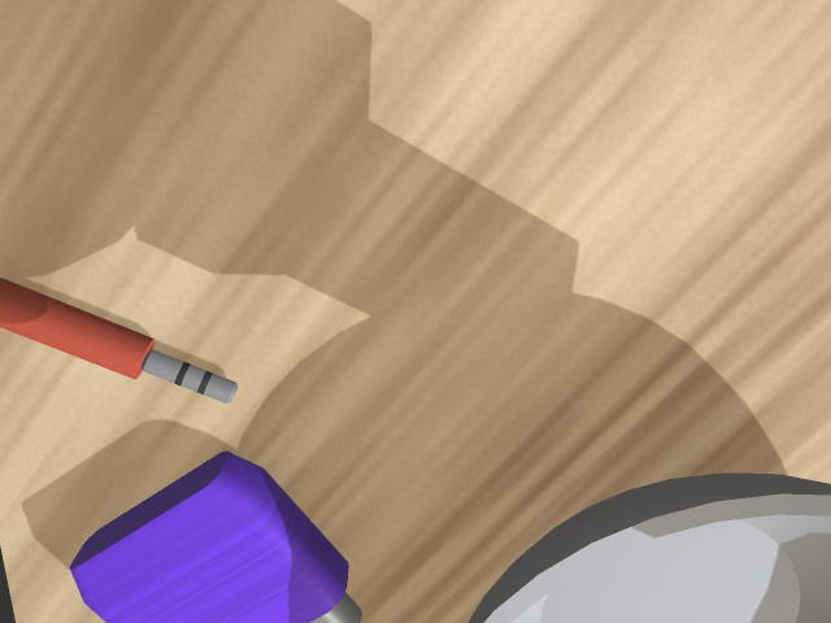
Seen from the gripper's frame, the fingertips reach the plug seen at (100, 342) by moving 1.9 inches left, 0.7 inches up and 1.1 inches forward.
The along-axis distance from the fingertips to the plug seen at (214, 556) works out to 1.0 inches.
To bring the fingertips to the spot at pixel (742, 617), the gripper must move 2.1 inches right, 1.5 inches down and 1.3 inches forward.
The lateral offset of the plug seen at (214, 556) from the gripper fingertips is 1.4 inches left.
